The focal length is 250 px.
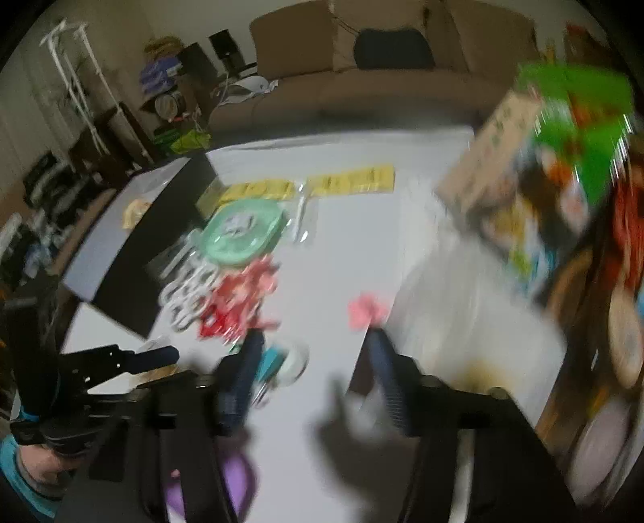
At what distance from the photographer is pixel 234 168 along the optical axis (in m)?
0.50

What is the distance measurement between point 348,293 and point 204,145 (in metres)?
1.37

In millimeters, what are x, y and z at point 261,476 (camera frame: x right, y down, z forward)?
(-53, 202, 170)

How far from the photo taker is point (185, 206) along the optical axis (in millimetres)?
352

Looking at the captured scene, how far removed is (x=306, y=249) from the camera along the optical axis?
1.039 feet

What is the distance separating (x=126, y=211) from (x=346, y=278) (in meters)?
0.54

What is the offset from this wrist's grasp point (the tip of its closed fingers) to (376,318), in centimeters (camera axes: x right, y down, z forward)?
(6.0, 1.5, 11.0)

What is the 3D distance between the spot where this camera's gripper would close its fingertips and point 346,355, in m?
0.11

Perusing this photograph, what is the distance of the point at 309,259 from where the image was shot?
307 mm

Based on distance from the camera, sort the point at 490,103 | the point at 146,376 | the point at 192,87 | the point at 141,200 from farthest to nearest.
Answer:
the point at 192,87 → the point at 490,103 → the point at 141,200 → the point at 146,376

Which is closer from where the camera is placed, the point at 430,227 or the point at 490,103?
the point at 430,227

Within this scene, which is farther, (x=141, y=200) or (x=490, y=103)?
(x=490, y=103)

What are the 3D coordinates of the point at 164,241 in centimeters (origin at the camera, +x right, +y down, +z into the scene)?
(-22.9, -3.9, 32.2)

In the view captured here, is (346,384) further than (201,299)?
No

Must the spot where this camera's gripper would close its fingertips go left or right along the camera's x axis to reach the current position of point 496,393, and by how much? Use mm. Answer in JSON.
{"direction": "right", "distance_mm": 61}

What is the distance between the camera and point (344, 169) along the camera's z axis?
0.40 metres

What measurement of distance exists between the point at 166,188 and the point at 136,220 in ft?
0.79

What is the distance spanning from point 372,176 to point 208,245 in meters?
0.27

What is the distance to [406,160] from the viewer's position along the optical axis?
376 millimetres

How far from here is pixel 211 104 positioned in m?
0.97

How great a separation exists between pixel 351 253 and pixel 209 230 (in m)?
0.23

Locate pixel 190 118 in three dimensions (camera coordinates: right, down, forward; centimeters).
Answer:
(-72.0, -85.6, 109.3)

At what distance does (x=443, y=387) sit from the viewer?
0.218 ft

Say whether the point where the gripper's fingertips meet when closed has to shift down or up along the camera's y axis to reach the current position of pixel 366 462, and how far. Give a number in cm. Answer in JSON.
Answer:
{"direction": "down", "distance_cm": 13.5}

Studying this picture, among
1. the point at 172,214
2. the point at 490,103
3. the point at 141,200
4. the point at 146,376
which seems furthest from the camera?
the point at 490,103

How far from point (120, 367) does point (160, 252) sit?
20.8cm

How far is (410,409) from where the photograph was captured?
6.0 centimetres
